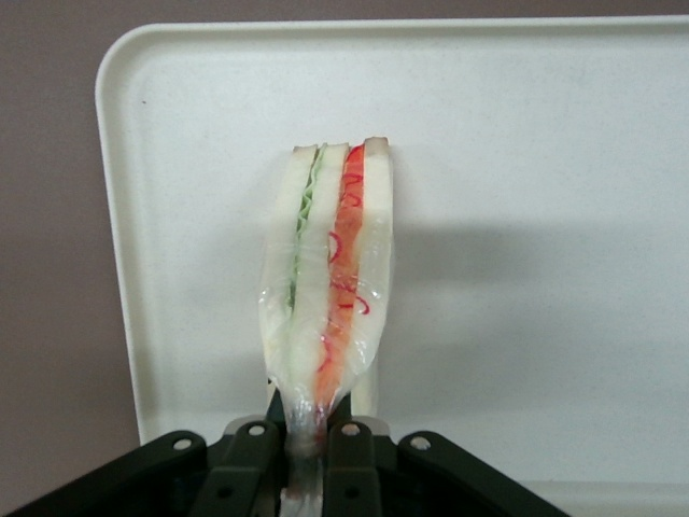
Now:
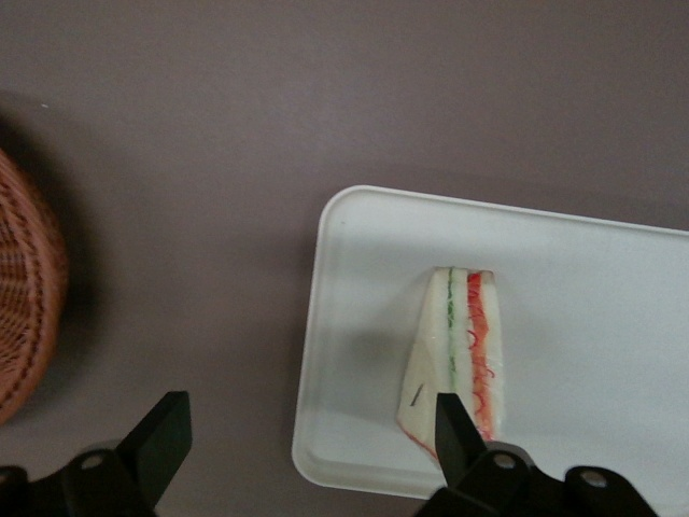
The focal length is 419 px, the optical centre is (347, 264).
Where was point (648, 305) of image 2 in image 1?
[663, 167]
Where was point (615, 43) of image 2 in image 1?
out of view
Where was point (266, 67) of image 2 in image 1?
out of view
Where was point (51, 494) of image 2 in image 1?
on the gripper
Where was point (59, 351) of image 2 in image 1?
out of view
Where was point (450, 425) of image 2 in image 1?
on the gripper
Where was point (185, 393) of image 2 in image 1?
on the gripper
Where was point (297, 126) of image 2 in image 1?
out of view
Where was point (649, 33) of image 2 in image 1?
out of view
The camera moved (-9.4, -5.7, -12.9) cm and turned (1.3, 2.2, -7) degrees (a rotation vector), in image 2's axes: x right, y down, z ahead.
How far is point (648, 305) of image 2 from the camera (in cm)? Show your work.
In image 1: (663, 167)
Lens distortion: small
With the camera's turn undone = (663, 167) rotated by (-1.3, -2.2, 7) degrees = (646, 216)
Disparity in y = 216 - 305 = -89 px
Pixels from centre = 216 - 264 = -48 px
Depth = (focal length * move down - pixels from centre * move ahead) / disparity = (419 * (-5.7) - (-48) * (-12.9)) / (-89) = (-2388.3 - 619.2) / (-89) = -3007.5 / (-89) = 33.8 cm
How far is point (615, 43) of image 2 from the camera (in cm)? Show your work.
In image 1: out of view, so can't triangulate
Estimated depth ~ 30.1 cm
